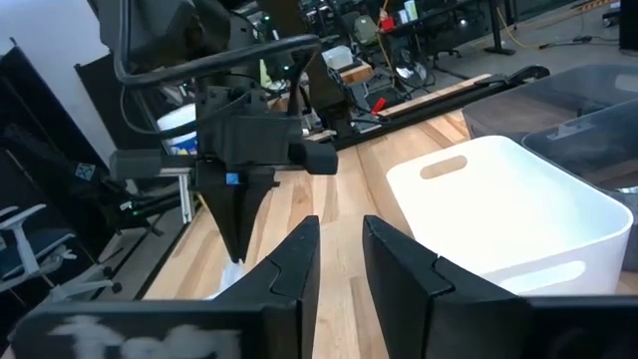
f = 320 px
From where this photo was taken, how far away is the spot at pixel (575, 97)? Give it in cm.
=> 45.7 cm or so.
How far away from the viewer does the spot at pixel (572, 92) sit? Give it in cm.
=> I'd estimate 45.4 cm.
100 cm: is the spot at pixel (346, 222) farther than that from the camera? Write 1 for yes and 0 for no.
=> 0
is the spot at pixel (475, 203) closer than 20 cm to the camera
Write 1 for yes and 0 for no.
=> 0
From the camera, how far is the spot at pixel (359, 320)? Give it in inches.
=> 12.3 in from the camera.
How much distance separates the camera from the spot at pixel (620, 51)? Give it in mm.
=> Maybe 2827 mm.
